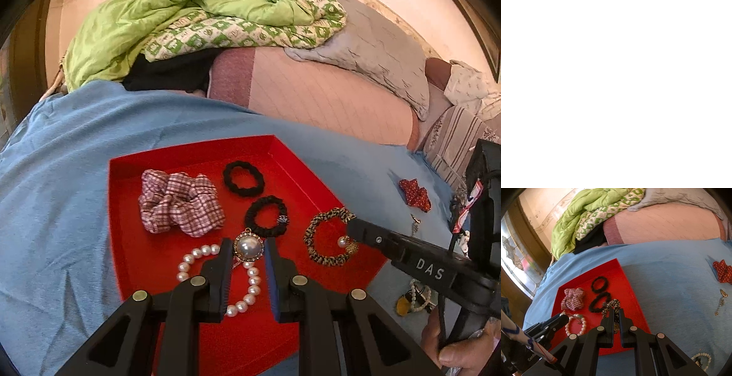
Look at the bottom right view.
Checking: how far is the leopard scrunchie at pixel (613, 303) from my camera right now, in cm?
13.3 cm

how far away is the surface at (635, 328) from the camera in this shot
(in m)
0.078 m

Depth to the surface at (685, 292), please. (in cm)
14.5 cm

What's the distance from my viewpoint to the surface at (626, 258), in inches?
12.1 in

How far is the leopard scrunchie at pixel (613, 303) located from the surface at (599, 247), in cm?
45.2 cm

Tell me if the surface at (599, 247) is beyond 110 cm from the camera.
No

